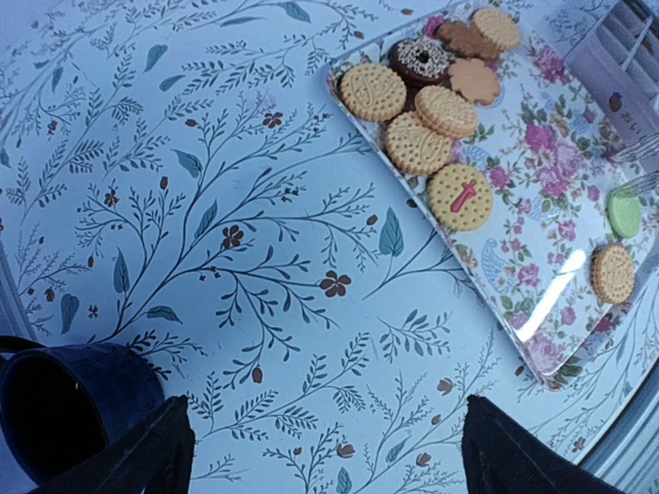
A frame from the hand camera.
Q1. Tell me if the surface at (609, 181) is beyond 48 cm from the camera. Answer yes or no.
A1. No.

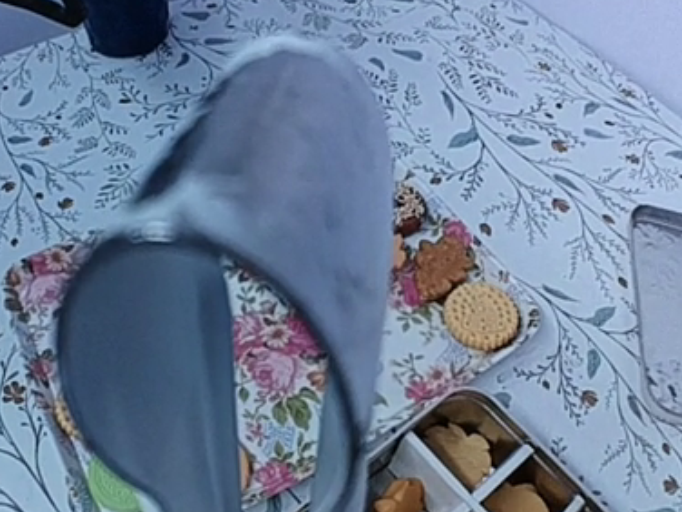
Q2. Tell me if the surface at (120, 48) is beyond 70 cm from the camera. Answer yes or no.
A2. No.

